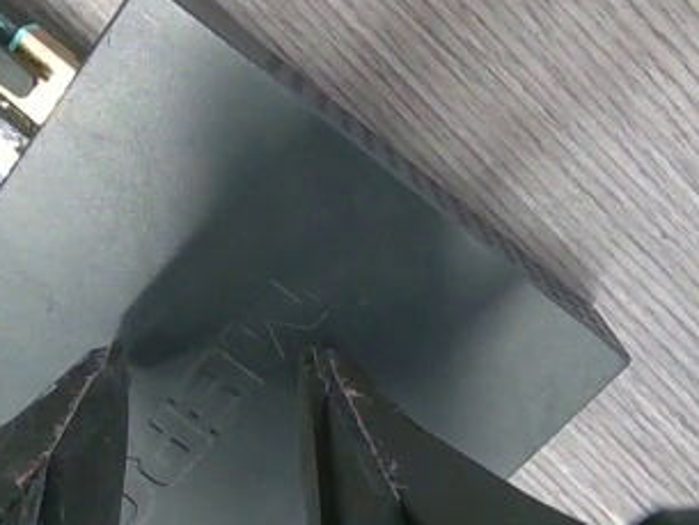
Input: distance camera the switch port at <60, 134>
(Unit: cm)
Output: 13.8 cm.
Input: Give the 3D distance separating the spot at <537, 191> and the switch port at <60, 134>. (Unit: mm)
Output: 85 mm.
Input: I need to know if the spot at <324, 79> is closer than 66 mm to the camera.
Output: No.
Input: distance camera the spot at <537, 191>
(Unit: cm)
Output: 16.9 cm.
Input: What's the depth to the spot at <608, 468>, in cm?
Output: 18.7 cm.
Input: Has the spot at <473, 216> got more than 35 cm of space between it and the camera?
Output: No.
